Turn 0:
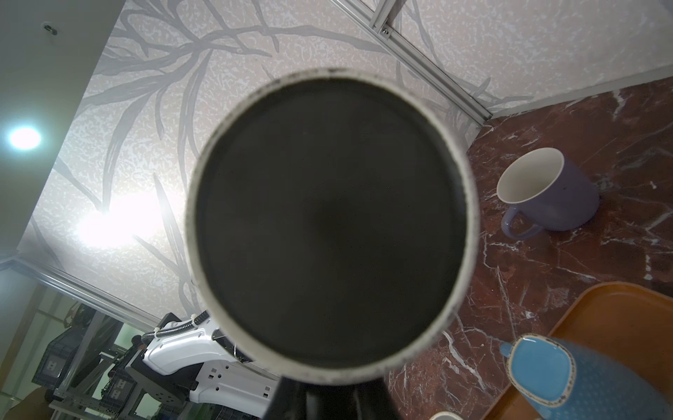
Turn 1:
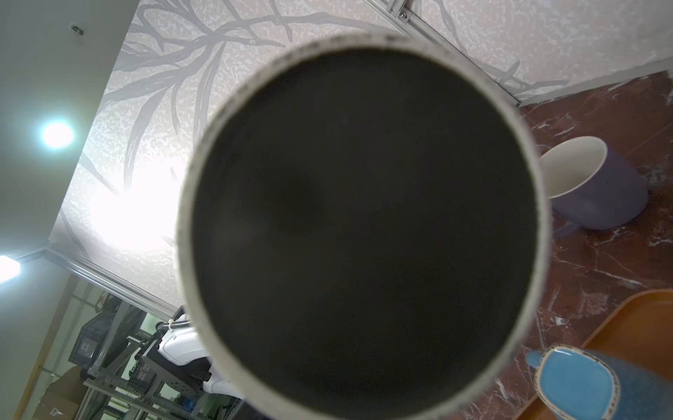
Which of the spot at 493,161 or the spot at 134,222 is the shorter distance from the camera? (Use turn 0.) The spot at 493,161, by the look of it.
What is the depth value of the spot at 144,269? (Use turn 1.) 73.7 centimetres.
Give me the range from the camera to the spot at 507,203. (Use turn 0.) Roughly 34.6 centimetres.
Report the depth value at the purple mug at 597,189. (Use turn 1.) It's 27.3 centimetres away.
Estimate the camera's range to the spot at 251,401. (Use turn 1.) 6.0 centimetres or so.
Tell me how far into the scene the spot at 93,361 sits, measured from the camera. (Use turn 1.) Somewhere near 211.3 centimetres.
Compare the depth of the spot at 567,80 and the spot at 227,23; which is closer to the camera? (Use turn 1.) Should be the spot at 567,80.
